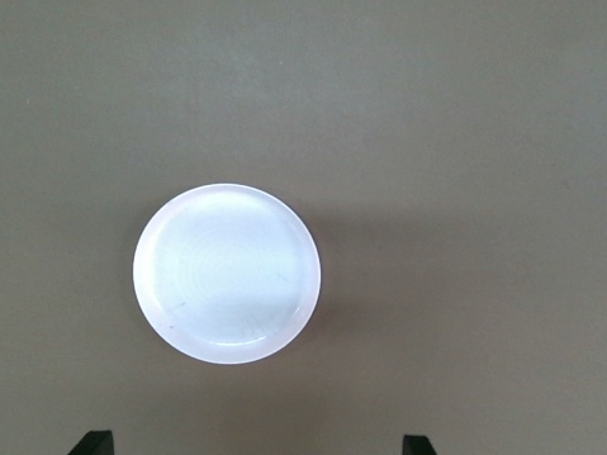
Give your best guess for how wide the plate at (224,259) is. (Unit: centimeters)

18.5 centimeters

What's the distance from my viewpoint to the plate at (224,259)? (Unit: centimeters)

50.0 centimeters

